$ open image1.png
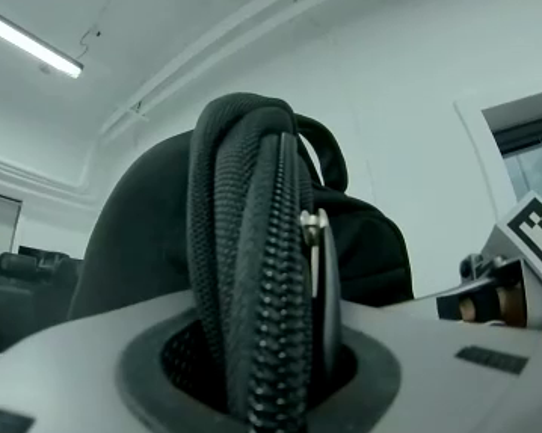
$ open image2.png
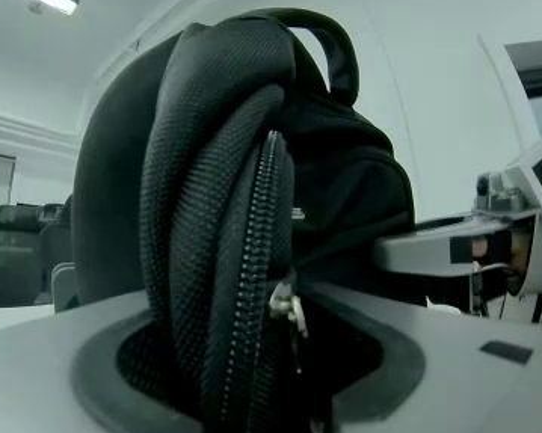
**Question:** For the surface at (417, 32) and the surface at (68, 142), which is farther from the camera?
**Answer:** That would be the surface at (68, 142).

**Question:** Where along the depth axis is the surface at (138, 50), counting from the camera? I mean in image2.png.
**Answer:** Close to 1.61 m.

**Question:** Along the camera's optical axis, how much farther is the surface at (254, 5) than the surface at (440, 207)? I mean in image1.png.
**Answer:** It's 0.19 m deeper.

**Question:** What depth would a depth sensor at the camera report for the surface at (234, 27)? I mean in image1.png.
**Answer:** It's about 1.30 m away.

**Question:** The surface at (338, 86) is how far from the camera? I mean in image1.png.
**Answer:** Approximately 1.21 m.

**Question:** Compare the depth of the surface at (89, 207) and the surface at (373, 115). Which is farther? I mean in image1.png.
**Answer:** The surface at (89, 207) lies farther out.

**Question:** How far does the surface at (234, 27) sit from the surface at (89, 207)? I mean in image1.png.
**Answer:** Roughly 2.75 m in a straight line.

